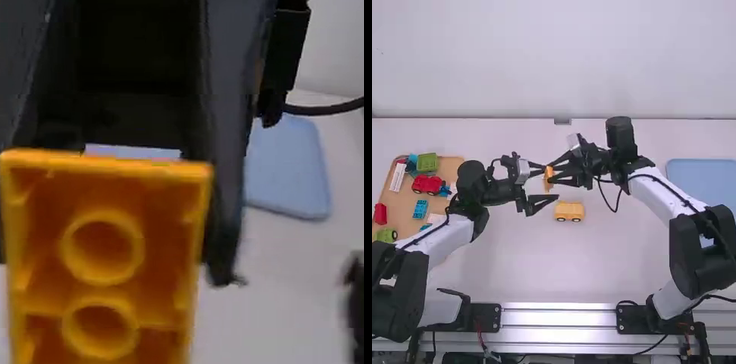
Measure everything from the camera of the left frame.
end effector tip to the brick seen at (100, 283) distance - 2.8cm
